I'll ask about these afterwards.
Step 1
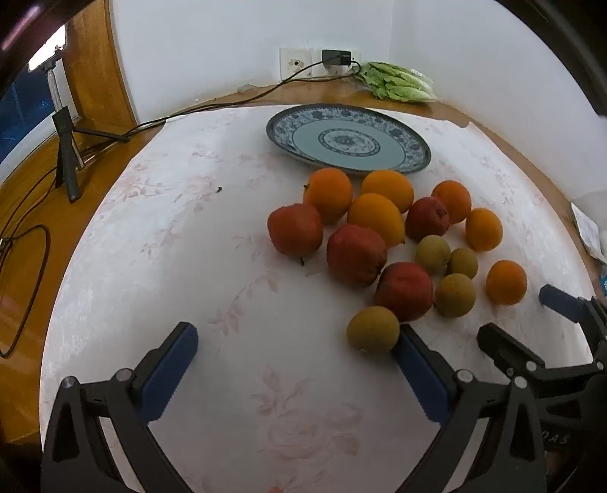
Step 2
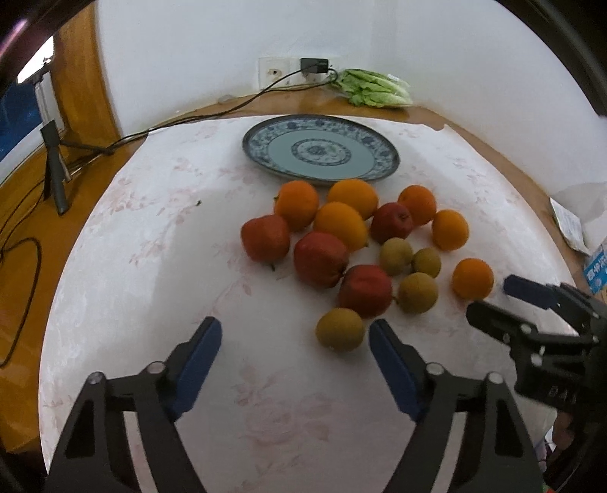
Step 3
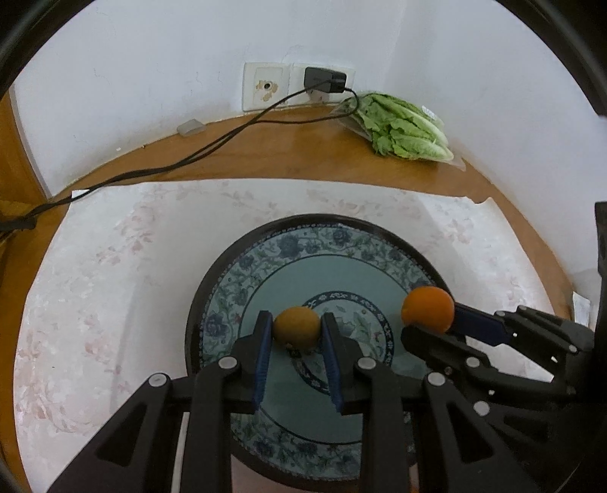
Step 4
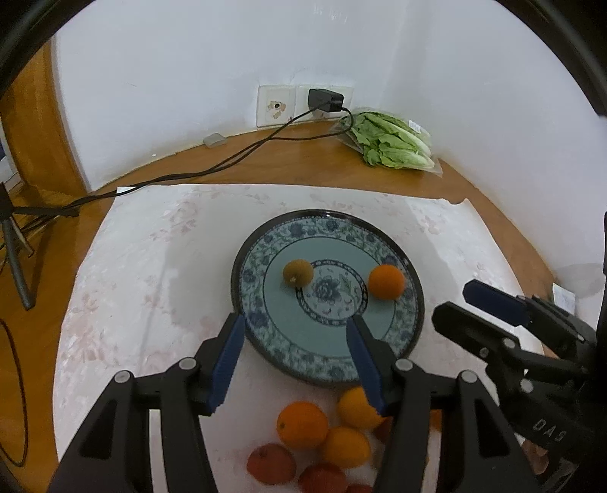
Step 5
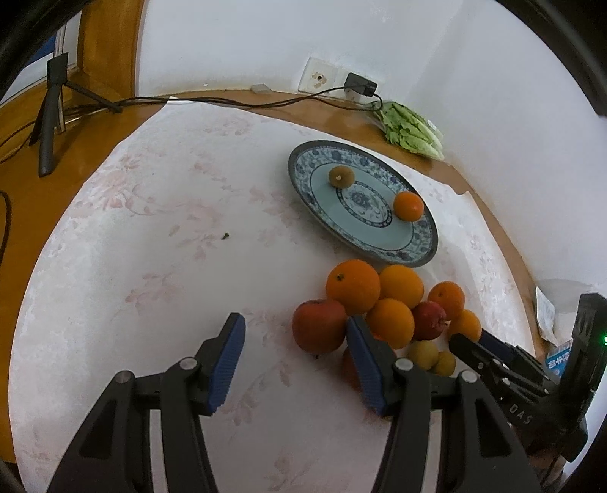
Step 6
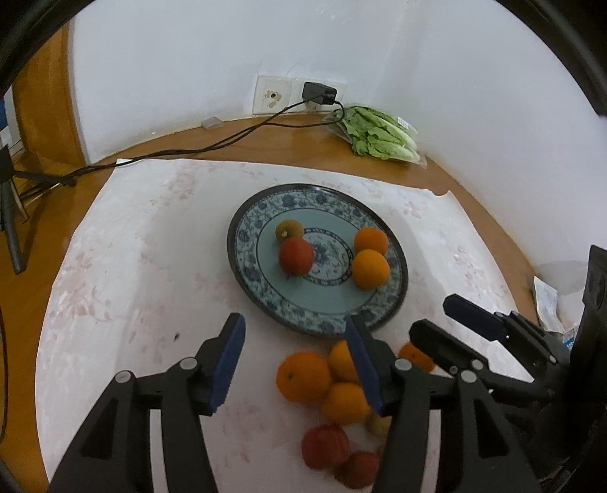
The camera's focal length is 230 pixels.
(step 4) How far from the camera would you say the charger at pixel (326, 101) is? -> 37.9 centimetres
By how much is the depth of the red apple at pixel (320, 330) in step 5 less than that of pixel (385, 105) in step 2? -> 29.8 centimetres
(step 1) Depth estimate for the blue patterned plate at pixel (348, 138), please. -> 22.9 centimetres
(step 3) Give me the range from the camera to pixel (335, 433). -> 9.7 centimetres
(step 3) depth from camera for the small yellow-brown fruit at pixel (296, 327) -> 11.0 centimetres
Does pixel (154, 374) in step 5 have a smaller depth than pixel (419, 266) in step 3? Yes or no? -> yes
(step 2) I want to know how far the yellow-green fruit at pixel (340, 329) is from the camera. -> 10.9 centimetres
